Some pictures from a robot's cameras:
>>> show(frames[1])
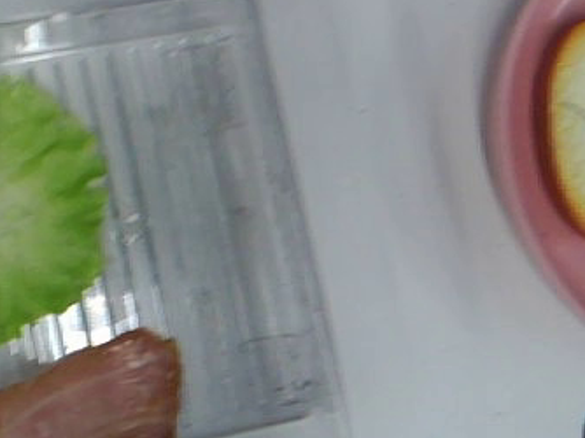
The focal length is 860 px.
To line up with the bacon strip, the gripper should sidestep left.
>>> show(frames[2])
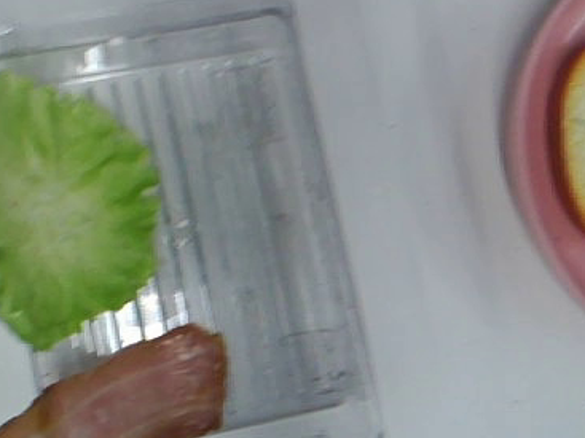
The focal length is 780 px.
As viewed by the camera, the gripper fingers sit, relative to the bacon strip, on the right.
